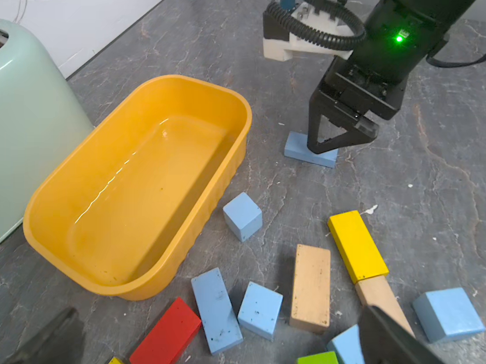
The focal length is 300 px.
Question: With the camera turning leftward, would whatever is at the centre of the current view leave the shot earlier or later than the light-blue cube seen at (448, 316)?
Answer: Later

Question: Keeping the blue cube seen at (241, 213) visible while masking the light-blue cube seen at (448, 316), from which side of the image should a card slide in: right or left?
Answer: Right

